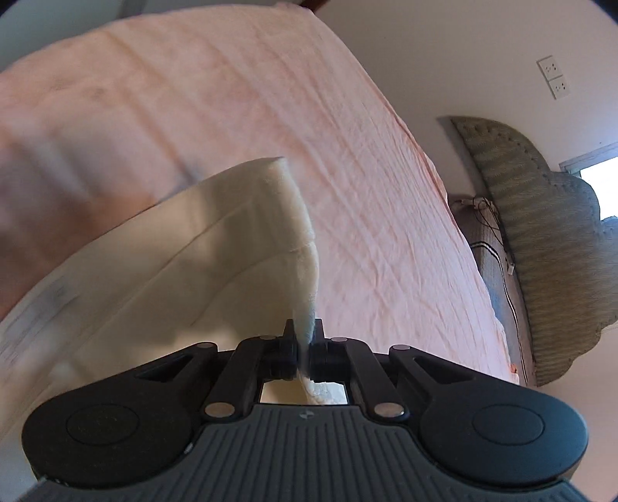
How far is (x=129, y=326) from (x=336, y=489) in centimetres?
10.8

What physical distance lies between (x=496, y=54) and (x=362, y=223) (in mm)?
1019

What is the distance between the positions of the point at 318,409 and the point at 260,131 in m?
0.182

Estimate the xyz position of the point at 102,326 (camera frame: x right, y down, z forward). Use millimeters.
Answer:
(-92, 30, 104)

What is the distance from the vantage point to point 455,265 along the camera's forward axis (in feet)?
1.354

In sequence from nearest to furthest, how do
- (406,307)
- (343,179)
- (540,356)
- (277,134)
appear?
(277,134)
(343,179)
(406,307)
(540,356)

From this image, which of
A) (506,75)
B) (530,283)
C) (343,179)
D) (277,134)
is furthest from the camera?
(530,283)

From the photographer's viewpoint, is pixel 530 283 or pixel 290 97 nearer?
pixel 290 97

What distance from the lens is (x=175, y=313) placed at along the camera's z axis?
0.128 m

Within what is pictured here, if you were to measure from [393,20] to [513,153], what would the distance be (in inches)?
26.60

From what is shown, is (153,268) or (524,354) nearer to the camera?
(153,268)

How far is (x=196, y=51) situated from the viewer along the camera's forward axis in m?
0.157

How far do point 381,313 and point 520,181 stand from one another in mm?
1063

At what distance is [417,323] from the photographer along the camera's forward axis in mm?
299

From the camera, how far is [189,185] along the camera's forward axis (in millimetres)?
145

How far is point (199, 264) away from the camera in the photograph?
14.0 centimetres

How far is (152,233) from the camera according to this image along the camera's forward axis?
0.413 ft

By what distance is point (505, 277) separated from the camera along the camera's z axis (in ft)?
3.162

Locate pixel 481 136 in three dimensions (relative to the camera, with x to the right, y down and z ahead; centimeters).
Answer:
(65.5, -46.7, 86.8)

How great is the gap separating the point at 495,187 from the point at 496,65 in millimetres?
493

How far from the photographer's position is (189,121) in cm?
14.9

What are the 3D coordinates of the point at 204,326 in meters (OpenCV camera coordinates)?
(-0.053, 0.034, 0.138)

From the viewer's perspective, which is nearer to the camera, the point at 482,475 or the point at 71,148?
the point at 482,475
